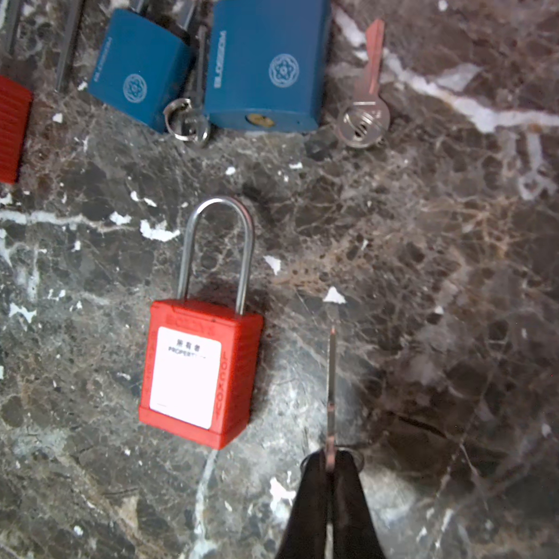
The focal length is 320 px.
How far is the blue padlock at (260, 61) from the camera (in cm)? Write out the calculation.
True span ≈ 4.3 cm
Edge pixels: (209, 57), (324, 68)
Apparent span = √((324 - 209)² + (68 - 57)²) = 116 px
Depth = focal length × true span / apparent span = 320 × 4.3 / 116 = 11.9 cm
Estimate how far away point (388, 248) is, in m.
0.116
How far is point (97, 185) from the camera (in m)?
0.150
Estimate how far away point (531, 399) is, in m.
0.106
